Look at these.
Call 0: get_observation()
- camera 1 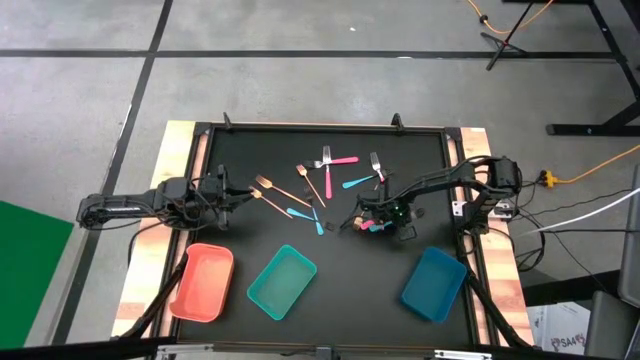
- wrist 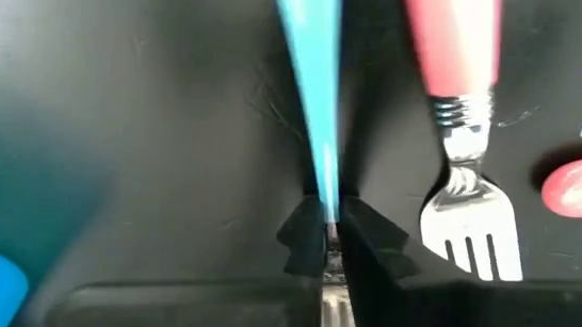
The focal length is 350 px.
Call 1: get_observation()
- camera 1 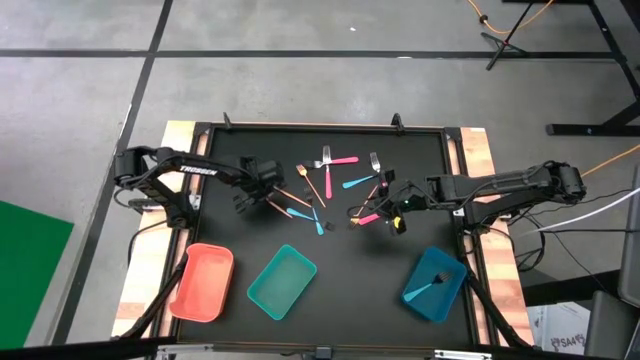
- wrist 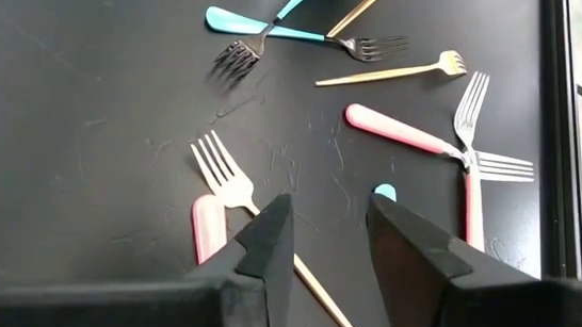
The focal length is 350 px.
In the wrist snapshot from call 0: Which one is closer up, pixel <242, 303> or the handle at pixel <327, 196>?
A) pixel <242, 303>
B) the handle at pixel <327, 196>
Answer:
A
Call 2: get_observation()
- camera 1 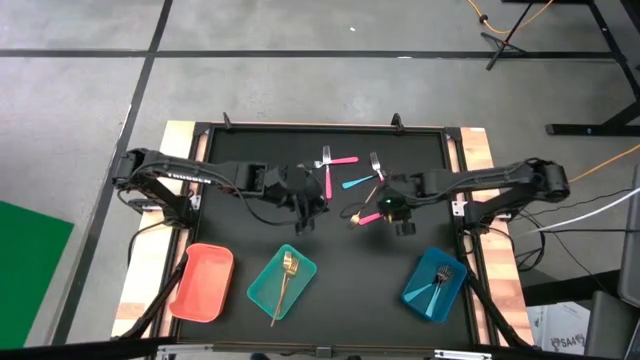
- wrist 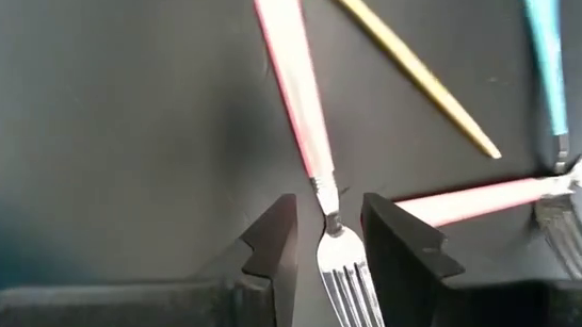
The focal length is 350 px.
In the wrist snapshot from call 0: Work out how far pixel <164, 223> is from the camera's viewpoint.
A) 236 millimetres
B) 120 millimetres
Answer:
B
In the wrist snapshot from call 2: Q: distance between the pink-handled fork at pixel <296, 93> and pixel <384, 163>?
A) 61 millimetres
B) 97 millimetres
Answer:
A
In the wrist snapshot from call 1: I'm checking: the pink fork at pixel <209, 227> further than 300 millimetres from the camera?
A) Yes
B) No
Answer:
B
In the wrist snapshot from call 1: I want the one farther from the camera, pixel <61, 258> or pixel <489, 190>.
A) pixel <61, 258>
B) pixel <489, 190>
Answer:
B
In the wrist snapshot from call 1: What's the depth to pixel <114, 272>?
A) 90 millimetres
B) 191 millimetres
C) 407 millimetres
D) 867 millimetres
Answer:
B
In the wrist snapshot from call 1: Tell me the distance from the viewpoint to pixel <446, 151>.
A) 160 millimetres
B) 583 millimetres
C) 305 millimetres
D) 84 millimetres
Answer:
C
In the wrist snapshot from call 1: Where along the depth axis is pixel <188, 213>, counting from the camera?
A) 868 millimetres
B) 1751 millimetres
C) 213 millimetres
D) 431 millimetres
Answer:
C
